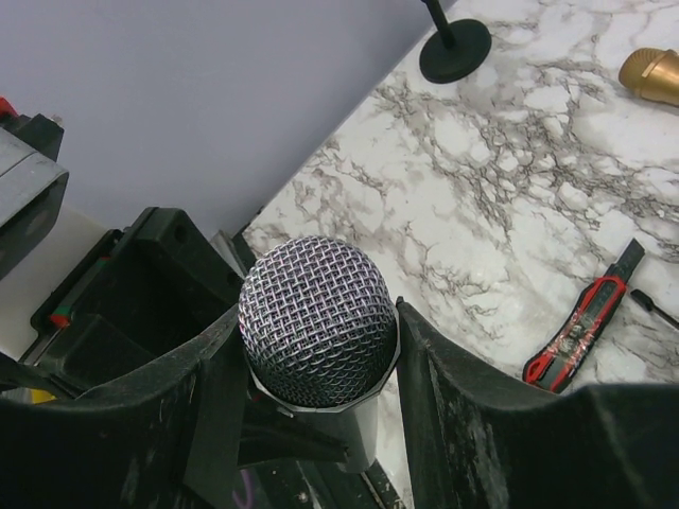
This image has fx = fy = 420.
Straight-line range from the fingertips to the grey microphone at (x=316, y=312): 4.0 centimeters.
